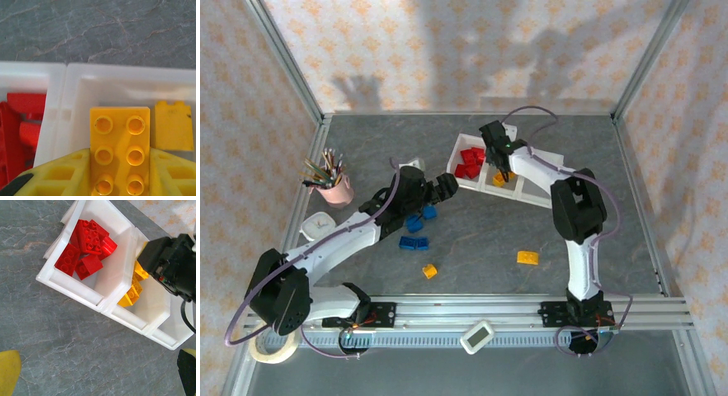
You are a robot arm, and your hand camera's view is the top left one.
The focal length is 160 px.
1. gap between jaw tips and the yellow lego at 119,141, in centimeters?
1.5
